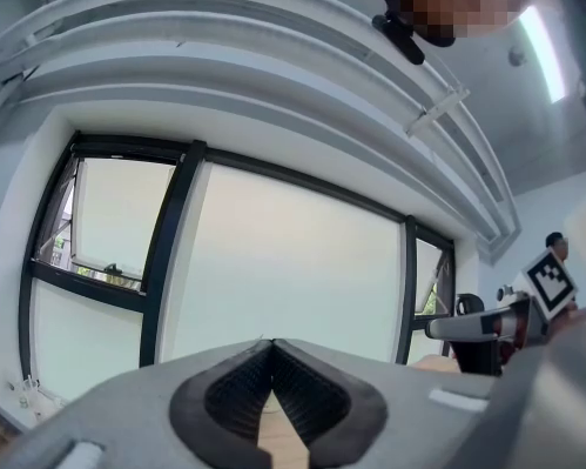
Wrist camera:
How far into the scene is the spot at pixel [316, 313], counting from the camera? 98.7 centimetres
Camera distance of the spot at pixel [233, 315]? 81.7 centimetres
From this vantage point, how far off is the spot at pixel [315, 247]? 108.7 centimetres
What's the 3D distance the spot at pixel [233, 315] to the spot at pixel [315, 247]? 61.8 centimetres
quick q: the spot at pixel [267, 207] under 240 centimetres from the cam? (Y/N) Y
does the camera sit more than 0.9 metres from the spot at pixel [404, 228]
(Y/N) Y
